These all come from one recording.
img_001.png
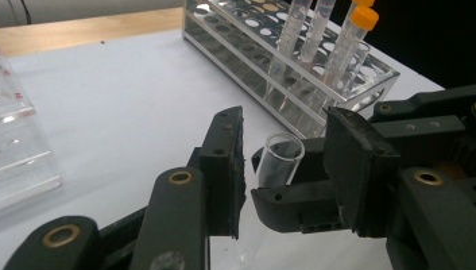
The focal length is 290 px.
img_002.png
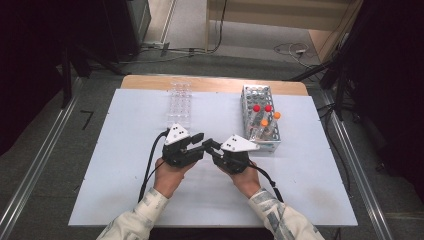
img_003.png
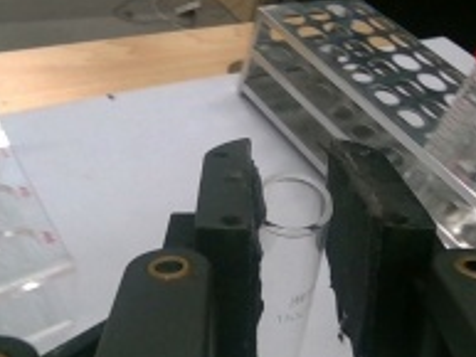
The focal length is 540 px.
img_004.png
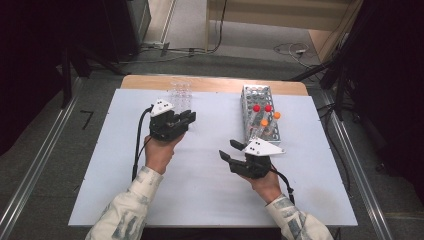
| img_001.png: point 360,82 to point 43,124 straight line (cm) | 27.4 |
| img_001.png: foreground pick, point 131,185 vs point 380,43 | point 131,185 |
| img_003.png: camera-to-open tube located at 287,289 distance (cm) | 11.3 |
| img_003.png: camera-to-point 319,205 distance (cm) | 10.7 |
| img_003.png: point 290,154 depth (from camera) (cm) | 37.6 |
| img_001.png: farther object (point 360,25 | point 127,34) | point 127,34 |
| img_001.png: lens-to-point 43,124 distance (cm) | 25.1 |
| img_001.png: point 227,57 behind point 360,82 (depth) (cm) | 8.8 |
